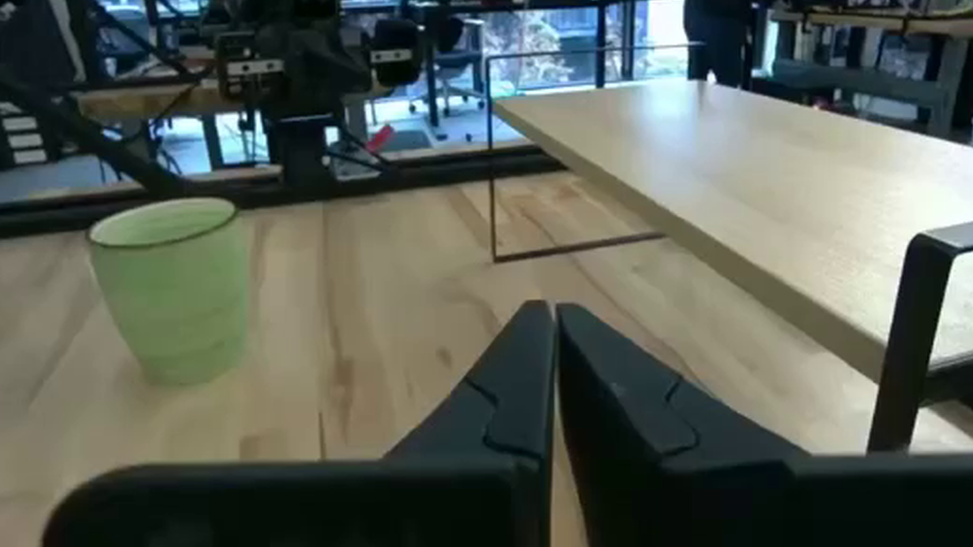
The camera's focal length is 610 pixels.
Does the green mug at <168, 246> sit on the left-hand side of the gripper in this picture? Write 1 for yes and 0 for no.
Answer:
1
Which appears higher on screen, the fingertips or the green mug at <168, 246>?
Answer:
the green mug at <168, 246>
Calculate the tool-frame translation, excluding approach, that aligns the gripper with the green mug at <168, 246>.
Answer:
206 millimetres to the left, 79 millimetres down
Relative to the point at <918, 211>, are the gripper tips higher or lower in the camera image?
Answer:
lower
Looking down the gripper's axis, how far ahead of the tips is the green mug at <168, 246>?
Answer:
about 227 millimetres
